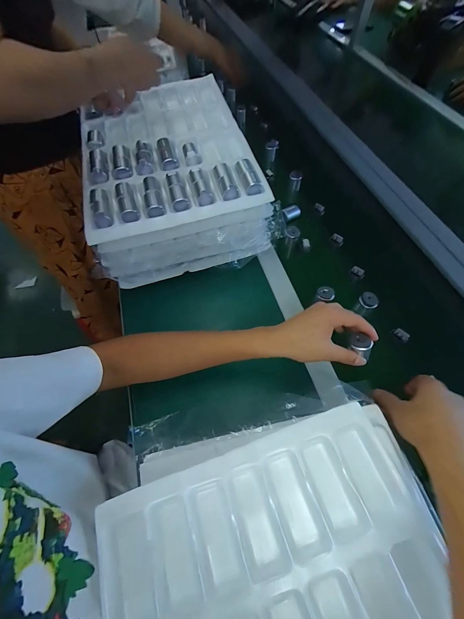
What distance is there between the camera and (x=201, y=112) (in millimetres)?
642

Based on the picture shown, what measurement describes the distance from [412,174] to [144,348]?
1.578 metres

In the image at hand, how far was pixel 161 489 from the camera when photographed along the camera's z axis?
296 millimetres

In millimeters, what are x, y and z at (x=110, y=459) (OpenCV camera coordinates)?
(-217, 267, 477)

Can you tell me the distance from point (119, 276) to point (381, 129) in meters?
1.389

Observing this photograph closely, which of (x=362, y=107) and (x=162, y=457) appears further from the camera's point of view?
(x=362, y=107)

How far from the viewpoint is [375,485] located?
283 millimetres

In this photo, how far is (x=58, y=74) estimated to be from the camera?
40.4cm

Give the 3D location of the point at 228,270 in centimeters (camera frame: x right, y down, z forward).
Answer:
(-0.8, -8.1, 55.3)

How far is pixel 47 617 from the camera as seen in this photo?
0.208 meters

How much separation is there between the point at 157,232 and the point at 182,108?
1.202 ft

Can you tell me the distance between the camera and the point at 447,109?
84.7 centimetres

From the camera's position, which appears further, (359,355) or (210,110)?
(210,110)

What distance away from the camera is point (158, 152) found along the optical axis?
55.7 cm

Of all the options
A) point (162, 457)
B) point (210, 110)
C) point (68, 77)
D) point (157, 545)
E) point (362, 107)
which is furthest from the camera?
point (362, 107)

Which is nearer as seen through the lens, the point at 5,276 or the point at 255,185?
the point at 255,185

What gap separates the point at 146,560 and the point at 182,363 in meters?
0.206

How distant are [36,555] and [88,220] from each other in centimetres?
42.8

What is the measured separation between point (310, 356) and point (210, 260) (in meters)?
0.283

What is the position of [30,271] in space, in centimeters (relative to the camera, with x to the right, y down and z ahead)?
(-120.9, -22.8, 160.7)

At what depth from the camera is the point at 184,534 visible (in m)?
0.282

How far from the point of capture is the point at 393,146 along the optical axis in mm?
1277

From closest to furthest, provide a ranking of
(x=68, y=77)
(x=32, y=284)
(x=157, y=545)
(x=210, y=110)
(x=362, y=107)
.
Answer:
1. (x=157, y=545)
2. (x=68, y=77)
3. (x=210, y=110)
4. (x=362, y=107)
5. (x=32, y=284)
